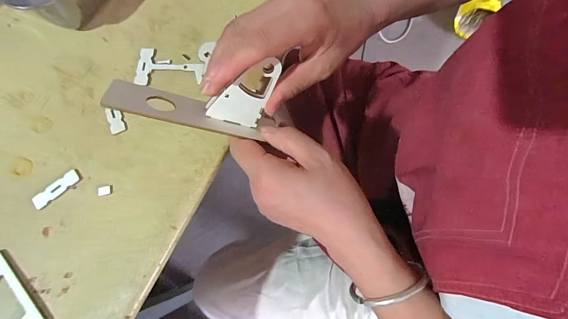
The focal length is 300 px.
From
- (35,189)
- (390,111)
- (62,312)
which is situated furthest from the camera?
(390,111)

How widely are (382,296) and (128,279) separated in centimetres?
22.9

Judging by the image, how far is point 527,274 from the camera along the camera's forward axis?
0.538 feet

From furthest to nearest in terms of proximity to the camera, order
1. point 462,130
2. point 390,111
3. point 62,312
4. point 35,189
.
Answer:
point 390,111
point 35,189
point 62,312
point 462,130

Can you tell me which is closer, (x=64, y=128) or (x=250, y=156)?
(x=250, y=156)

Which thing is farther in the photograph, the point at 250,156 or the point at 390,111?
the point at 390,111

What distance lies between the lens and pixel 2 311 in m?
0.275

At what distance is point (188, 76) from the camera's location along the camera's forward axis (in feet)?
1.125

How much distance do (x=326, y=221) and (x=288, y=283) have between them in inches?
10.94

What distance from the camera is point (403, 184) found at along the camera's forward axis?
0.284 meters

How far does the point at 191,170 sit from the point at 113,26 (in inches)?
8.83

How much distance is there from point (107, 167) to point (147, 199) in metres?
0.063

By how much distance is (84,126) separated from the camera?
0.330 m

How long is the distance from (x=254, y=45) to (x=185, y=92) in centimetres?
15.8

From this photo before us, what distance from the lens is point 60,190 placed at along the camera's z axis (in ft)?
1.008

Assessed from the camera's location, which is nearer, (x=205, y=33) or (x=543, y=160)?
(x=543, y=160)

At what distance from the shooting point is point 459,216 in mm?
214

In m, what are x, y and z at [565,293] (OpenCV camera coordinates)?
(0.140, 0.067, 0.147)

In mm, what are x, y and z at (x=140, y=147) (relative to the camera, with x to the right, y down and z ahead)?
(-152, -12, 313)

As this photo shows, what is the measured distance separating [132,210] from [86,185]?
64 mm

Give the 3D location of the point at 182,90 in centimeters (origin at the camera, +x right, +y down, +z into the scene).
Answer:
(-11.7, -7.9, 34.0)

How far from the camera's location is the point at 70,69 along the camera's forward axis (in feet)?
1.161

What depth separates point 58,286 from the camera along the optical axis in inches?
11.07
